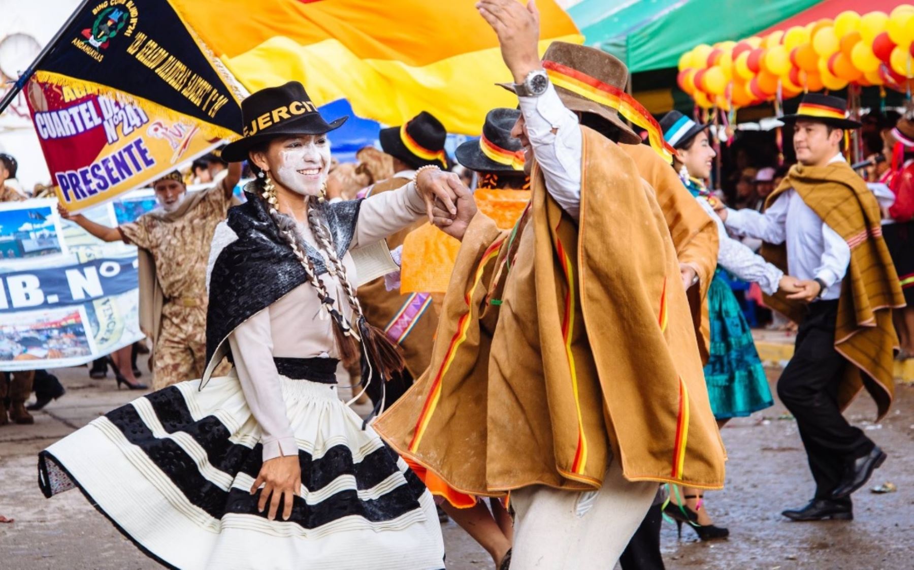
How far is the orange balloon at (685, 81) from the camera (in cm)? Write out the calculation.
Endpoints: (690, 67), (691, 96)
Actual span ≈ 29.5 cm
Span in the image = √((691 - 690)² + (96 - 67)²) = 29 px
Focal length ≈ 1220 px
Depth = focal length × actual span / span in the image = 1220 × 29.5 / 29 = 1241.0 cm
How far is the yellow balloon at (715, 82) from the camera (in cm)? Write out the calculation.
Endpoints: (715, 66), (715, 95)
Actual span ≈ 27.8 cm
Span in the image = 95 - 66 = 29 px
Depth = focal length × actual span / span in the image = 1220 × 27.8 / 29 = 1169.5 cm
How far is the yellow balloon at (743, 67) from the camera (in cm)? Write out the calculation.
Endpoints: (743, 51), (748, 80)
Actual span ≈ 27.6 cm
Span in the image = √((748 - 743)² + (80 - 51)²) = 29 px
Depth = focal length × actual span / span in the image = 1220 × 27.6 / 29 = 1161.1 cm
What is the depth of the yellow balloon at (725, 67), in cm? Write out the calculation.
Endpoints: (722, 52), (730, 79)
Actual span ≈ 27.2 cm
Span in the image = √((730 - 722)² + (79 - 52)²) = 28 px
Depth = focal length × actual span / span in the image = 1220 × 27.2 / 28 = 1185.1 cm
